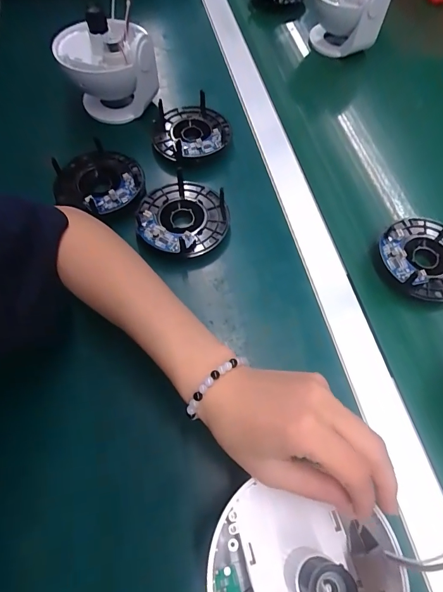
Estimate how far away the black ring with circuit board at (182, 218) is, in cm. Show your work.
Edges: (136, 217), (230, 217)
Physical size ≈ 10.7 cm
Size in the image = 230 − 136 = 94 px
Focal length ≈ 360 px
Distance from the camera = focal length × physical size / size in the image = 360 × 10.7 / 94 = 41.0 cm
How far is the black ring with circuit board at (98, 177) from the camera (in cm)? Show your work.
Edges: (53, 183), (145, 182)
Physical size ≈ 10.9 cm
Size in the image = √((145 − 53)² + (183 − 182)²) = 92 px
Distance from the camera = focal length × physical size / size in the image = 360 × 10.9 / 92 = 42.7 cm
